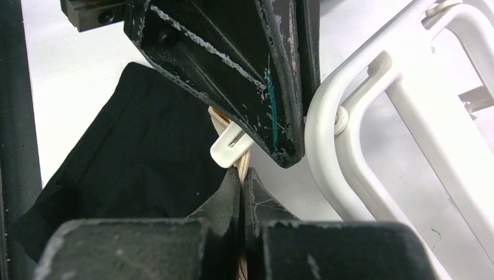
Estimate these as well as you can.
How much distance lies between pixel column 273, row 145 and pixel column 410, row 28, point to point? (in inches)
Roughly 3.0 in in a straight line.
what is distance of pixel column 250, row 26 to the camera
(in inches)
About 3.3 in.
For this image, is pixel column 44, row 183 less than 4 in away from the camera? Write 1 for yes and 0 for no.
0
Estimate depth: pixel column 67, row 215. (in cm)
It's about 20.3 cm away.
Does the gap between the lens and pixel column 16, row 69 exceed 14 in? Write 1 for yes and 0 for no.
0
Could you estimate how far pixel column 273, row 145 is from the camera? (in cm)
10.8 cm or so.
